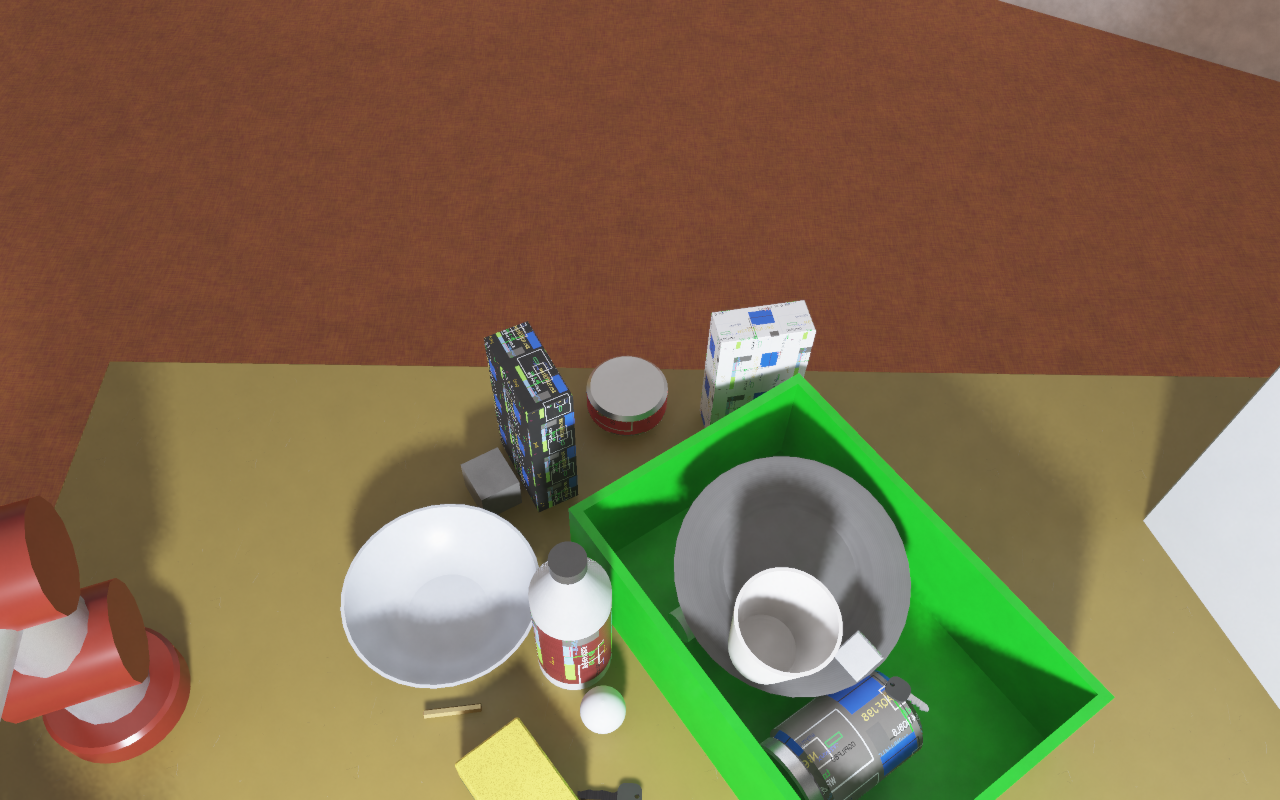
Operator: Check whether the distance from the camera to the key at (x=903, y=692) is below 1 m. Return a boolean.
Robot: true
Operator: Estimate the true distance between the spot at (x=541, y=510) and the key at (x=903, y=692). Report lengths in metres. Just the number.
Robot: 0.383
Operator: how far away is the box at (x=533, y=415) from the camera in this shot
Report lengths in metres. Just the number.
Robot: 0.871
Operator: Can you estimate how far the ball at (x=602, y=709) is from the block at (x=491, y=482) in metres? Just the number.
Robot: 0.246
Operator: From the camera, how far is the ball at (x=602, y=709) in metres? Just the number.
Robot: 0.856
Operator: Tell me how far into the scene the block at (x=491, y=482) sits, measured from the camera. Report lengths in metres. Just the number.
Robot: 0.979
